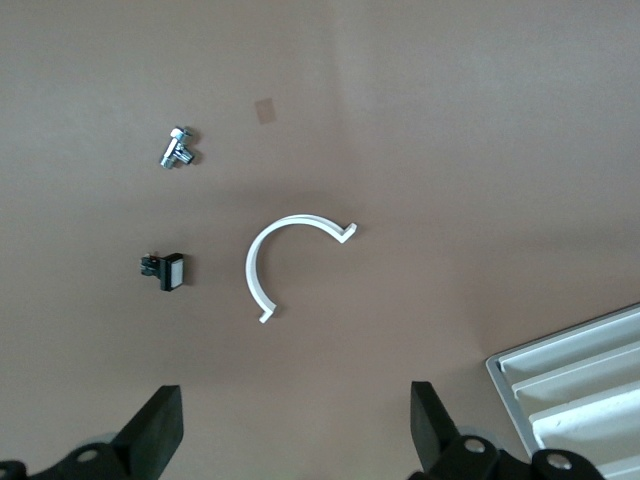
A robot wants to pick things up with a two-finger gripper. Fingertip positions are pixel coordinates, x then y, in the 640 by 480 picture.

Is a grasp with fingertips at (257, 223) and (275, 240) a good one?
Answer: Yes

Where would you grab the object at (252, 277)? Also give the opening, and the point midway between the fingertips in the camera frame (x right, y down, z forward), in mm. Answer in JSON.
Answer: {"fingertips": [[256, 227], [271, 241]], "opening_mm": 29, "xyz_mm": [-83, -14, 549]}

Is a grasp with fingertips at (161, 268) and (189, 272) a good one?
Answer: Yes

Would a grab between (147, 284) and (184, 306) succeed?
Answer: No

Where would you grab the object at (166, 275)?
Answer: [[153, 267], [196, 280]]

